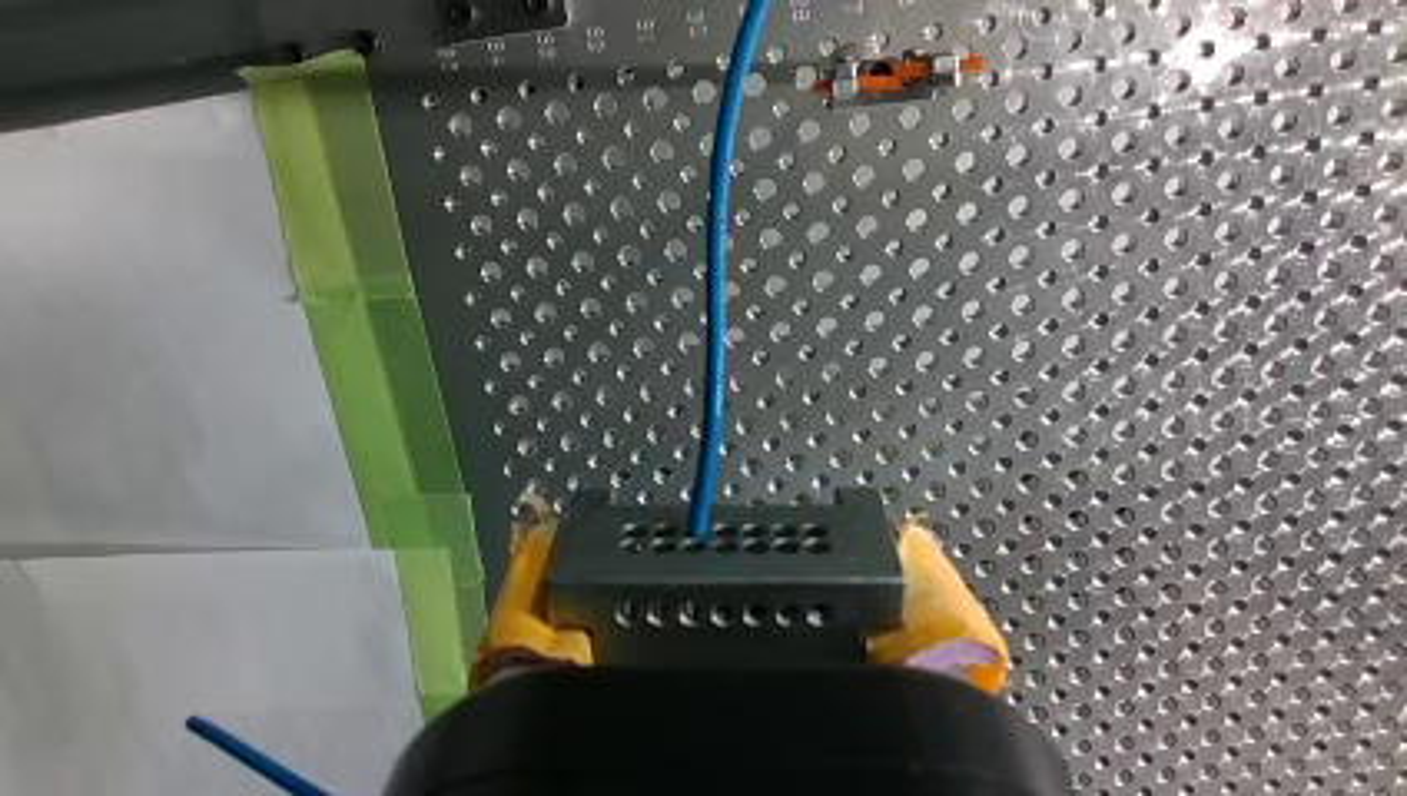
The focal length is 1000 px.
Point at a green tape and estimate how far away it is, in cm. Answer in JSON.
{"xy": [313, 107], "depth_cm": 41.0}
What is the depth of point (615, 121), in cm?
40.3
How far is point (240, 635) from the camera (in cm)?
50.4
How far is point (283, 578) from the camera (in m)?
0.488
